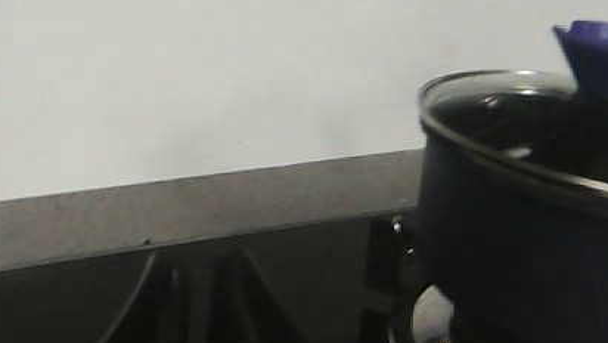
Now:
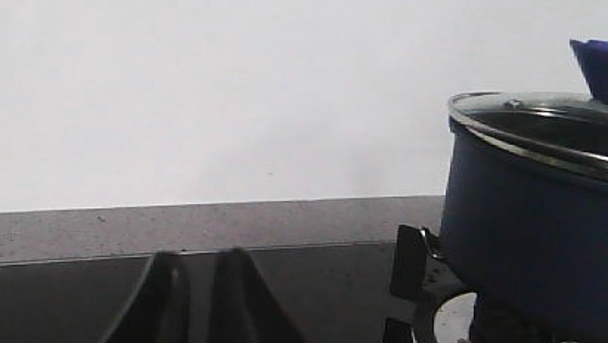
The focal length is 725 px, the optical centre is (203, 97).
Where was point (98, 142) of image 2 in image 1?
[48, 128]
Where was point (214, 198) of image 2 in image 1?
[179, 174]
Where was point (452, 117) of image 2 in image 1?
[424, 120]
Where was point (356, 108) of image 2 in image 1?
[325, 68]
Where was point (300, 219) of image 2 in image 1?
[271, 191]
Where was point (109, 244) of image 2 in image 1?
[68, 239]
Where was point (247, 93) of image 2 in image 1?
[207, 63]
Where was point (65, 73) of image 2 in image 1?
[4, 58]
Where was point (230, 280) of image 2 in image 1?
on the gripper
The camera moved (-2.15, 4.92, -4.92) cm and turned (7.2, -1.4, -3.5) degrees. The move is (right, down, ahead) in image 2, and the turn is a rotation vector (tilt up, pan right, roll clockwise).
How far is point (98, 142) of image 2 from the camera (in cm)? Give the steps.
In image 1: (48, 128)
Lens distortion: small
Corrected for the turn = (48, 128) rotated by (-7.2, 1.4, 3.5) degrees = (60, 211)
Parallax in y = 211 - 142 = 69 px
Pixels from centre = 211 - 97 = 114 px
Depth = (focal length * move down - pixels from centre * move ahead) / parallax = (725 * 4.92 - 114 * (-4.92)) / 69 = (3567 - (-560.88)) / 69 = 4127.88 / 69 = 59.8 cm
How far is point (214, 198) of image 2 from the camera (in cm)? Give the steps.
In image 1: (179, 174)
Lens distortion: small
Corrected for the turn = (179, 174) rotated by (-7.2, 1.4, 3.5) degrees = (189, 267)
Parallax in y = 267 - 198 = 69 px
Pixels from centre = 267 - 97 = 170 px
Depth = (focal length * move down - pixels from centre * move ahead) / parallax = (725 * 4.92 - 170 * (-4.92)) / 69 = (3567 - (-836.4)) / 69 = 4403.4 / 69 = 63.8 cm
